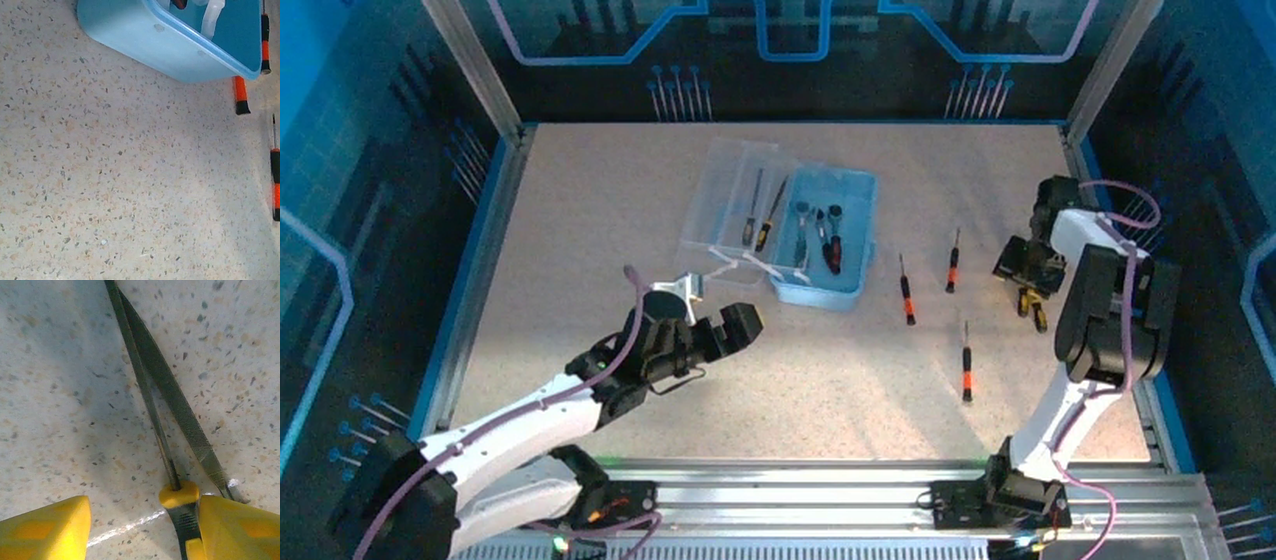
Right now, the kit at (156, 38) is 13.8 cm from the gripper tips.
